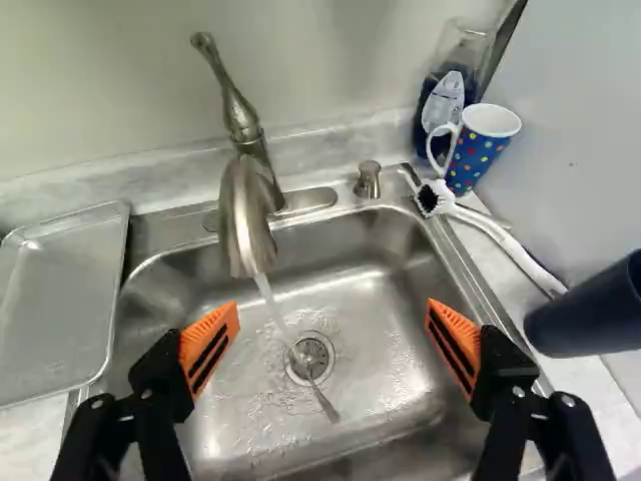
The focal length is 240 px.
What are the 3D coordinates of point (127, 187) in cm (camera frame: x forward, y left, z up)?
(42.8, 36.8, 11.5)

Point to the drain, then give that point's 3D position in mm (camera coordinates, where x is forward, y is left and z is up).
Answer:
(311,359), at (528, 41, -239)

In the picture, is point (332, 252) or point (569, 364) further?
point (332, 252)

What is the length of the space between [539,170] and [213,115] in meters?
0.525

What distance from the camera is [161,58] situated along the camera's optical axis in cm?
31.5

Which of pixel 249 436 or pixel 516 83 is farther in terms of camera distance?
pixel 249 436

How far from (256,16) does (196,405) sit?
654 millimetres

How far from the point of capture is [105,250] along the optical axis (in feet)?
1.363

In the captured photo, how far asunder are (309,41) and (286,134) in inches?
5.59

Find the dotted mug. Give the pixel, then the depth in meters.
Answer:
[476, 152], 0.379 meters

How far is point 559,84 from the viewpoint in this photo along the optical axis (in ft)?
0.994

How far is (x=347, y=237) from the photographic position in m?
0.510

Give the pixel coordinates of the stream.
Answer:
(270, 301)

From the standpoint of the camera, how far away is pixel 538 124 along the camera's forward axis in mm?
342

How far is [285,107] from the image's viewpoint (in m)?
0.418

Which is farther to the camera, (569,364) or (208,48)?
(569,364)

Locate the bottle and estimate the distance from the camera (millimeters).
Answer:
(441,112), 411 millimeters

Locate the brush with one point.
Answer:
[506, 241]

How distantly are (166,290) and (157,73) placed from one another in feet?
1.146

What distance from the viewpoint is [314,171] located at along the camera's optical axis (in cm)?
50.8

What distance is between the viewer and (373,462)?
39.7cm

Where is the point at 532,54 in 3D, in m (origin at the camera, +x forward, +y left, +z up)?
(0.327, -0.287, 0.281)
